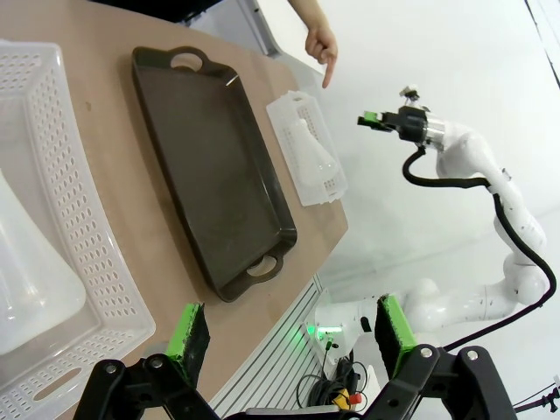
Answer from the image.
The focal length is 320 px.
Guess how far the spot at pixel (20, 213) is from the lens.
18.2 cm
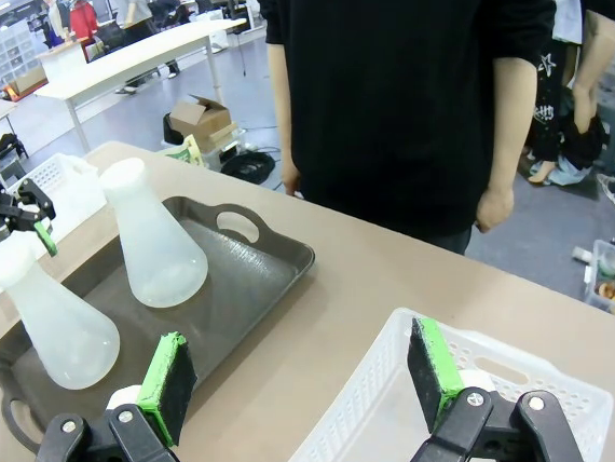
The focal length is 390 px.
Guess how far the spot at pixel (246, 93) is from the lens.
326.0 cm
